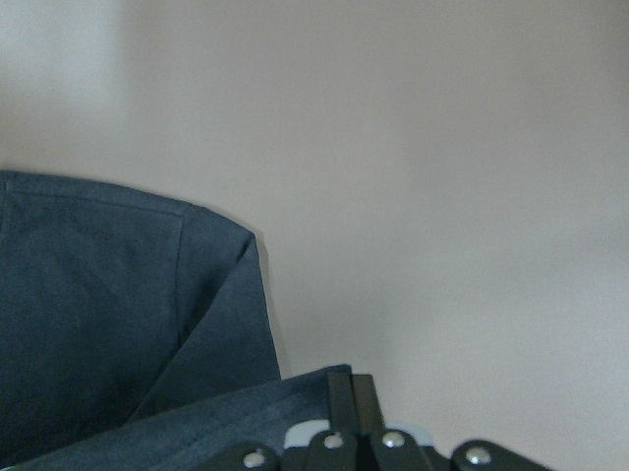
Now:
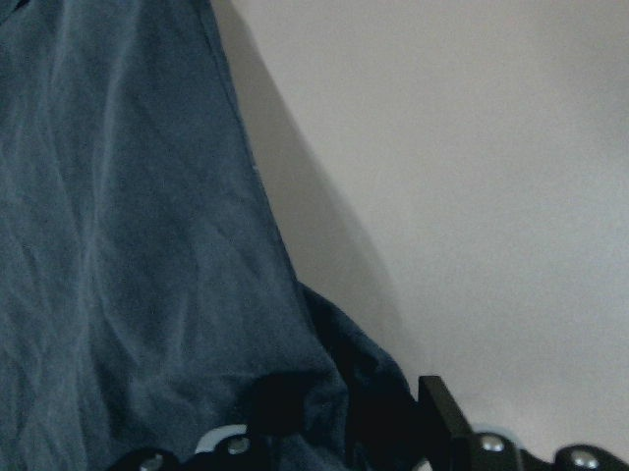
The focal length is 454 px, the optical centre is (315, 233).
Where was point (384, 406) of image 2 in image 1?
out of view
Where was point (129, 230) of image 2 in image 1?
out of view
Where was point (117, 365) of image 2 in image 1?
out of view
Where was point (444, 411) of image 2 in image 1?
on the gripper
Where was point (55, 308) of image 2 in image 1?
out of view
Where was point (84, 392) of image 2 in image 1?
out of view
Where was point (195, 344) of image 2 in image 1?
out of view
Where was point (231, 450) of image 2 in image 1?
on the gripper
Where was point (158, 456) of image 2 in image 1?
on the gripper
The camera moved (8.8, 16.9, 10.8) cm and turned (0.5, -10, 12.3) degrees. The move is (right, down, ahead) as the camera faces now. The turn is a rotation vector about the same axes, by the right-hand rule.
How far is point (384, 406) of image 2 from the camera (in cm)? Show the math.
Same point in image 1: out of view, so can't triangulate
Estimated depth ≈ 14.3 cm
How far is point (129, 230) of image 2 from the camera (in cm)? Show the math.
Same point in image 1: out of view, so can't triangulate
Estimated depth ≈ 17.2 cm
